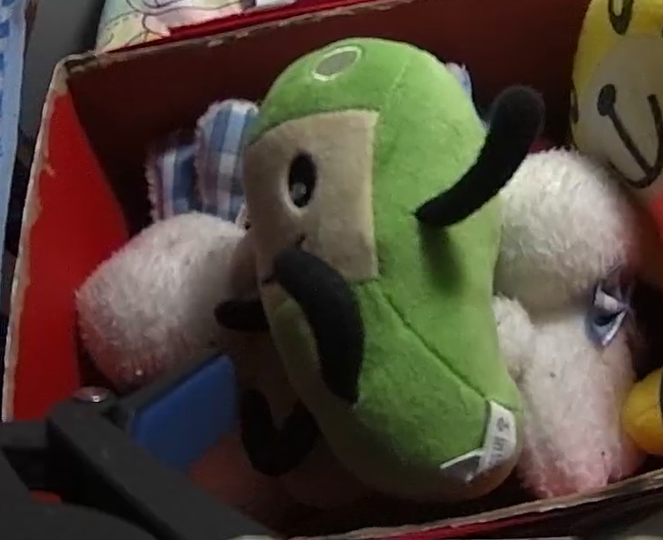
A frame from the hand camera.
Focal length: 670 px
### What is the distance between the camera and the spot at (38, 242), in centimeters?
21.8cm.

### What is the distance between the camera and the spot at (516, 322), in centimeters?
19.3cm.

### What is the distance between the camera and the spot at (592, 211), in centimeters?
19.4cm.

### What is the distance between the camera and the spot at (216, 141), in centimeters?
25.3cm.

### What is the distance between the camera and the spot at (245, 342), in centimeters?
21.0cm.

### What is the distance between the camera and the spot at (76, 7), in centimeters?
64.3cm.

